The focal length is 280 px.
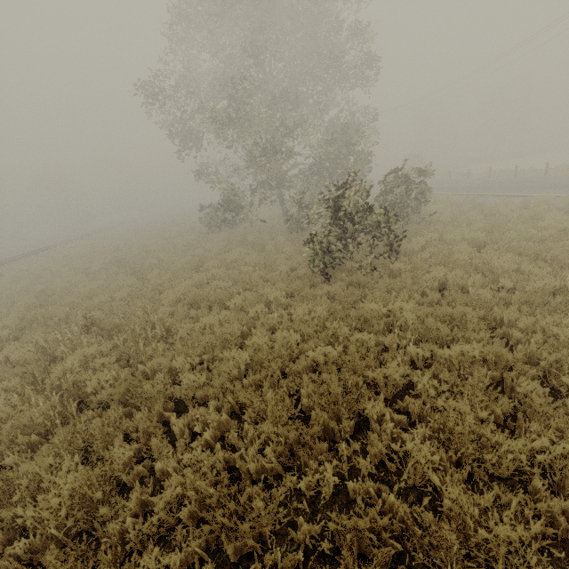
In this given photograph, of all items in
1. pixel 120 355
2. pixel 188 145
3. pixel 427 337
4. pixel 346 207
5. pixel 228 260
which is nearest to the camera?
pixel 427 337

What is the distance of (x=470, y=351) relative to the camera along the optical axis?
4559 mm

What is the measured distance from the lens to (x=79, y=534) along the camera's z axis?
11.6 ft

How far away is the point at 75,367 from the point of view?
20.6 feet

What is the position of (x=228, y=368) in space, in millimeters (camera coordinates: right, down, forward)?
(-1024, 1524, 5160)

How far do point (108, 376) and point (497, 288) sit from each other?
8.87 m

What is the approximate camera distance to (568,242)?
8461mm

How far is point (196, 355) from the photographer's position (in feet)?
20.6

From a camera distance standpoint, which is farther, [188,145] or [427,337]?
[188,145]

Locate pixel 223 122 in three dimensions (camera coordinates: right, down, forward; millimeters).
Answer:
(-3156, -8408, 14742)

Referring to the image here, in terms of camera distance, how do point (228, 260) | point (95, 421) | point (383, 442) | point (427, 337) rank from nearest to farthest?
1. point (383, 442)
2. point (95, 421)
3. point (427, 337)
4. point (228, 260)

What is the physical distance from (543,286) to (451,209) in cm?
1048

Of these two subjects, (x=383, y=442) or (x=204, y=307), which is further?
(x=204, y=307)

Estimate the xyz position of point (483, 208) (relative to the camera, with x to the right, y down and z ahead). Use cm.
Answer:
(1012, -387, 1449)

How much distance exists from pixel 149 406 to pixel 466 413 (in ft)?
16.3

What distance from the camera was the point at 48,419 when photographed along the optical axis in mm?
4918

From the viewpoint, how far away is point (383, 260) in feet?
30.7

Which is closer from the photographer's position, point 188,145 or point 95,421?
point 95,421

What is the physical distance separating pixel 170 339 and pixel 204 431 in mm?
3255

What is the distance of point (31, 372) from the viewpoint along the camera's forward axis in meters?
6.15
